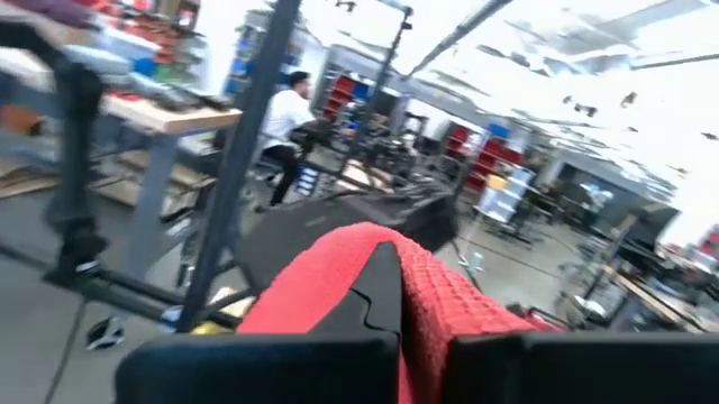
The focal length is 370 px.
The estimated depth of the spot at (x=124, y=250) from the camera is 4.7ft.
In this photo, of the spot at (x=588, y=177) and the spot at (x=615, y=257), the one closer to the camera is the spot at (x=615, y=257).
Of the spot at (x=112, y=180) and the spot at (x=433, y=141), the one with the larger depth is the spot at (x=433, y=141).
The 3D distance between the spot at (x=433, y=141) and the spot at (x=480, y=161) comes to 2.2ft.
